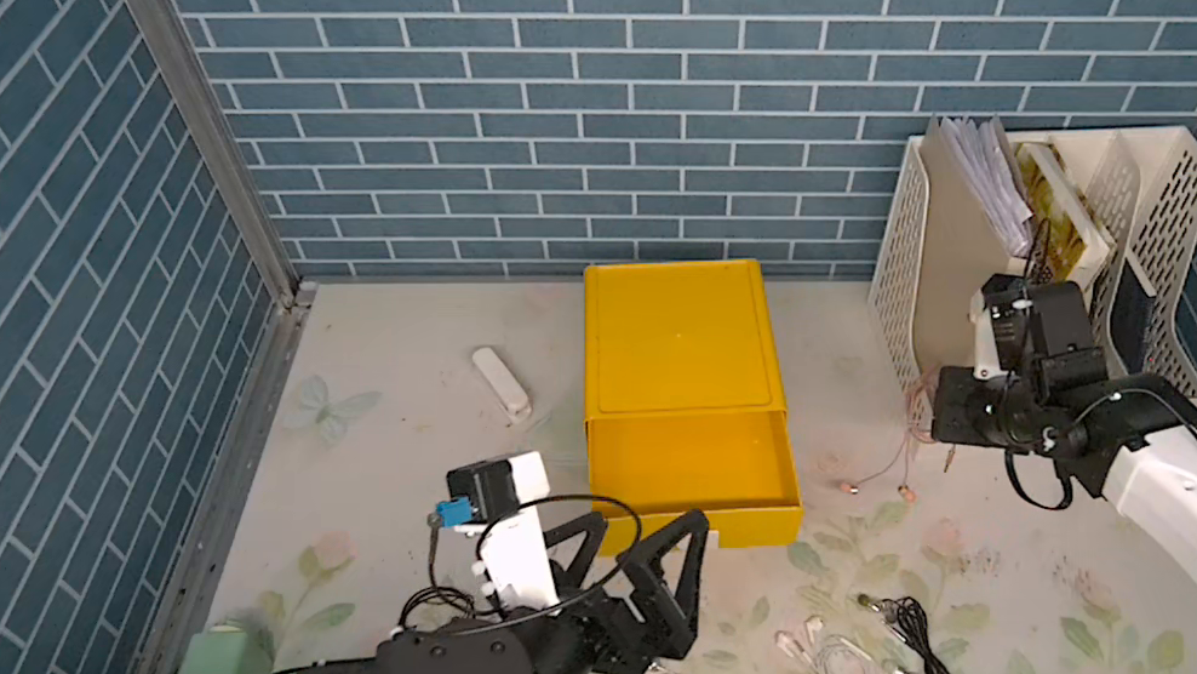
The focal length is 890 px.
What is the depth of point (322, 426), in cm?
108.5
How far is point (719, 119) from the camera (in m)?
1.07
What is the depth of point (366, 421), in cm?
108.7
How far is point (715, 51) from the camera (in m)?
1.01
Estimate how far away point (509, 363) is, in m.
1.13
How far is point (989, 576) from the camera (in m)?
0.96
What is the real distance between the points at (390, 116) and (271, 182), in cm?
19.8
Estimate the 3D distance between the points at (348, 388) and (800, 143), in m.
0.64
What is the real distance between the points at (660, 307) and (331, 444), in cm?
45.9
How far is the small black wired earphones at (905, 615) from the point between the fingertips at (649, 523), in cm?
44.7
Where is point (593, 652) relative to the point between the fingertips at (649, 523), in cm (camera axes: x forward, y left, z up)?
-8.0, 3.0, -6.0
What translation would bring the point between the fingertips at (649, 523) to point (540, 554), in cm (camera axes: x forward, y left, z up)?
-9.4, 5.8, -0.1
